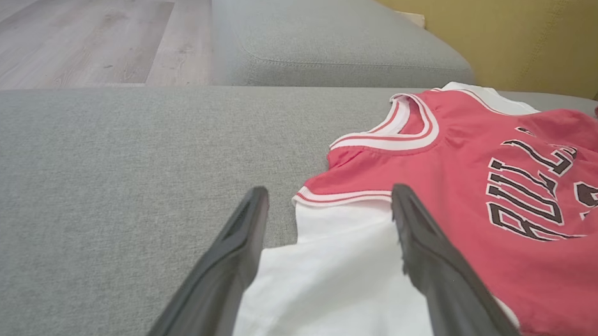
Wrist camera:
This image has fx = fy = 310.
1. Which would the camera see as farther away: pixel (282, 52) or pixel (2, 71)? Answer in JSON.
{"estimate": "pixel (2, 71)"}
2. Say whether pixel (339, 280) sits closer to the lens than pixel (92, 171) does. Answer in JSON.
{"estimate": true}
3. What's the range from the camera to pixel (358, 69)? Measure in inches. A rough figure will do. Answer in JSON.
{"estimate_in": 24}
